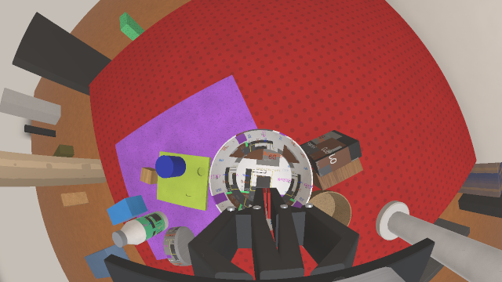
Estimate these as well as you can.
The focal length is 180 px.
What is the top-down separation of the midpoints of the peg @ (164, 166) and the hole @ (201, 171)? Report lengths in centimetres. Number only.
5.8
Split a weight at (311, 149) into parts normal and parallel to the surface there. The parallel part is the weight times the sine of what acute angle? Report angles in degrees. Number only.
68
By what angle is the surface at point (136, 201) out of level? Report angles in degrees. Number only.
90
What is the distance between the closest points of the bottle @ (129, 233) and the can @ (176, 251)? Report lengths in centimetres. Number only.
2.8
